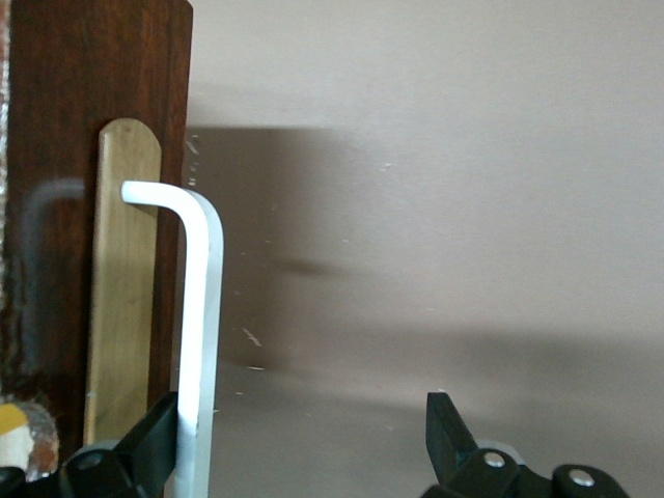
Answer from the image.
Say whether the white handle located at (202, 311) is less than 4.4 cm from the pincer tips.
nope
